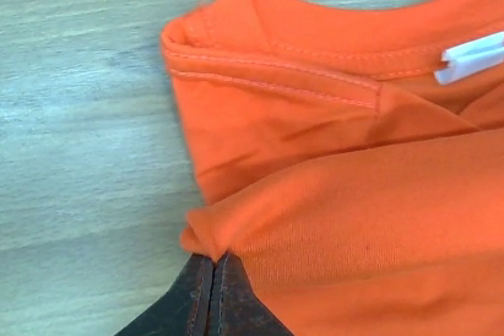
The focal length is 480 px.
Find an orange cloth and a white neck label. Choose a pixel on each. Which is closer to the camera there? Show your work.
Orange cloth: at (402, 212), depth ≈ 16.2 cm
White neck label: at (484, 53), depth ≈ 18.9 cm
Comparison: 16.2 < 18.9
Closer to the camera: orange cloth
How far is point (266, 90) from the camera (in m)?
0.185
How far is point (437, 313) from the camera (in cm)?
19.8
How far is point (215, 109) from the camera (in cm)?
18.7
